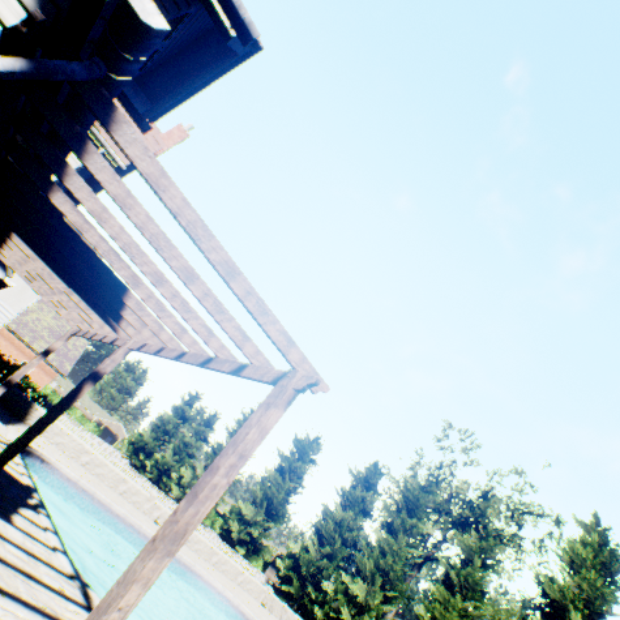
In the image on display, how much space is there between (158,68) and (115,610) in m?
6.90

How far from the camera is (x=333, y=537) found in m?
30.8

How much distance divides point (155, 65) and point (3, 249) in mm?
6056

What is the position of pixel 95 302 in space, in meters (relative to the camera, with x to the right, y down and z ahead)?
(-3.59, -0.15, 7.31)

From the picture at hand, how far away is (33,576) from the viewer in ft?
18.2

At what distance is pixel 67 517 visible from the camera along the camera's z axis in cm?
1610

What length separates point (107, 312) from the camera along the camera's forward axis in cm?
740

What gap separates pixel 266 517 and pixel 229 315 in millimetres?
34662

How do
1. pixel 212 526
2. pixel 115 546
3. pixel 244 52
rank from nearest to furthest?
pixel 244 52
pixel 115 546
pixel 212 526

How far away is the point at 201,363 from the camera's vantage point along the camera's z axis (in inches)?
210

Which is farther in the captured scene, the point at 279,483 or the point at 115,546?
the point at 279,483

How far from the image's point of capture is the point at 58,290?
29.7 ft

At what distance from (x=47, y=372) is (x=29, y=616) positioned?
46762 millimetres

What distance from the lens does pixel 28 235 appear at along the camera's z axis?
7.36 m

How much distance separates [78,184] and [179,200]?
1.68 m

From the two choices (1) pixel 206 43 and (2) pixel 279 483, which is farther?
(2) pixel 279 483

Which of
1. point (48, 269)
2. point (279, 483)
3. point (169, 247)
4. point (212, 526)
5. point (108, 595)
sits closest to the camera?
point (108, 595)

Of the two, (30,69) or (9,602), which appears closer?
(30,69)

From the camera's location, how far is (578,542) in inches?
881

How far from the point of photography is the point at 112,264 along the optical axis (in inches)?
204

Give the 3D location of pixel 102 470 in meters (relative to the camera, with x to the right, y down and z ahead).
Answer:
(-10.08, 7.80, 21.43)

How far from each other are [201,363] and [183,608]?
18.5m

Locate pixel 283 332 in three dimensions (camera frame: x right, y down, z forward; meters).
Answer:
(-0.23, 0.19, 3.84)
